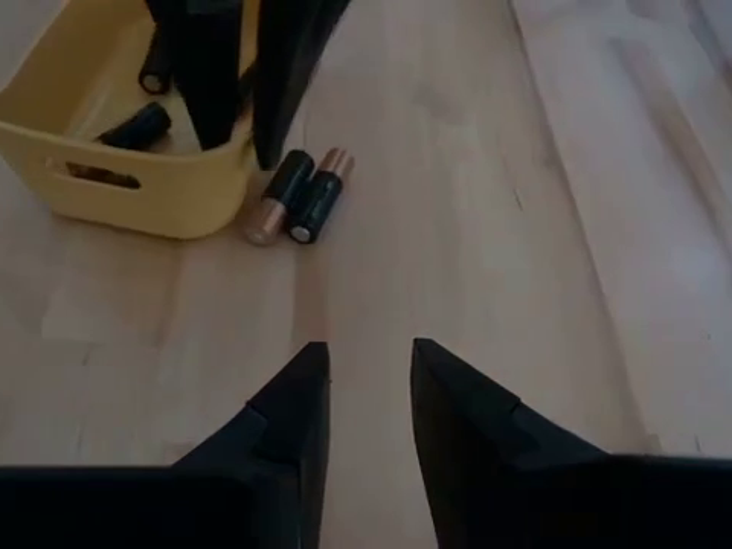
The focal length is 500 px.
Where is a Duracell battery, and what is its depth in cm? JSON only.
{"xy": [279, 199], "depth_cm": 20.9}
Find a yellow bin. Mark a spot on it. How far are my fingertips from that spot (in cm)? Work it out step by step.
Where the fingertips would meet: pixel (360, 360), depth ≈ 10.9 cm
Yellow bin: pixel (72, 93), depth ≈ 22.7 cm
Ahead = object depth − fingertip depth = 22.7 − 10.9 = 11.8 cm
Right of the fingertips ≈ -12.1 cm
Down from the fingertips ≈ -10.2 cm
Total distance = √(ahead² + right² + down²) = √(11.8² + (-12.1)² + (-10.2)²) = 19.7 cm
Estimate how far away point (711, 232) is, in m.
0.248
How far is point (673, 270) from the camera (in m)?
0.232
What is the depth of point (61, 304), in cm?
18.5
